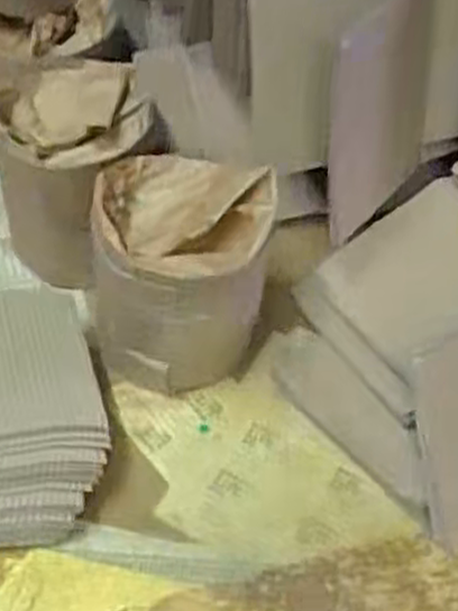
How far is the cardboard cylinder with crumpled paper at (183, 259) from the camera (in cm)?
55.1
